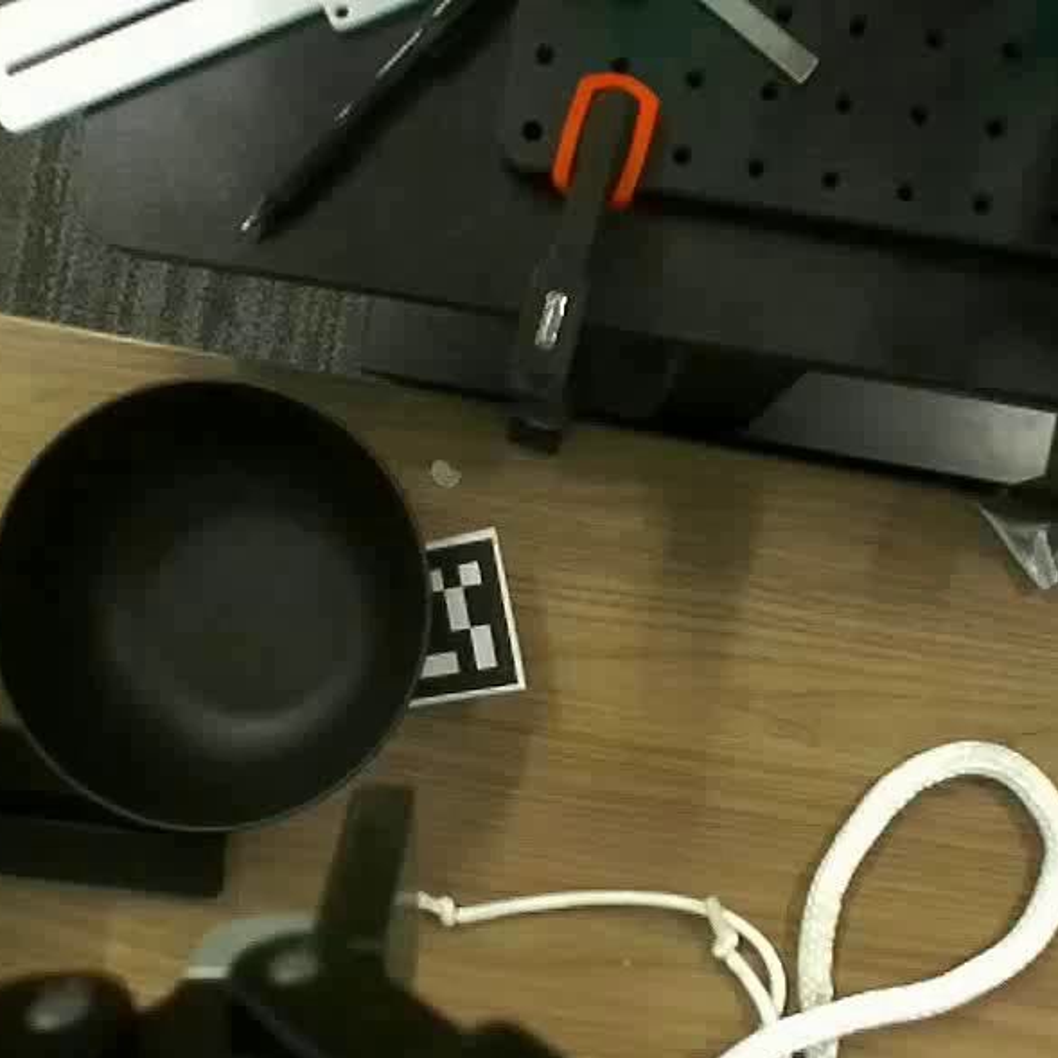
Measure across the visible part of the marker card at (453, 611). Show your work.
True size ≈ 6.8 cm
Edges: (439, 539), (471, 697)
Size in the image = √((471 − 439)² + (697 − 539)²) = 161 px
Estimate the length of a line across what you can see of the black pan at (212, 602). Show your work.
True size ≈ 17.8 cm
Edges: (205, 379), (205, 830)
Size in the image = 830 − 379 = 451 px
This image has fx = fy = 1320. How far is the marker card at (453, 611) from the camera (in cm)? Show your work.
Depth = focal length × true size / size in the image = 1320 × 6.8 / 161 = 55.8 cm
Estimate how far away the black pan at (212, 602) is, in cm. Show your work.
Depth = focal length × true size / size in the image = 1320 × 17.8 / 451 = 52.1 cm
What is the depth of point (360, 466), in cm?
52.1
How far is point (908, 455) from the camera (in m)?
0.59
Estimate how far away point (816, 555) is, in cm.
55.5
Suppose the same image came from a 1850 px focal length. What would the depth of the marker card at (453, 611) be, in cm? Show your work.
Depth = focal length × true size / size in the image = 1850 × 6.8 / 161 = 78.1 cm
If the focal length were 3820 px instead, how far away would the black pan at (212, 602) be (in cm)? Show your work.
Depth = focal length × true size / size in the image = 3820 × 17.8 / 451 = 150.8 cm
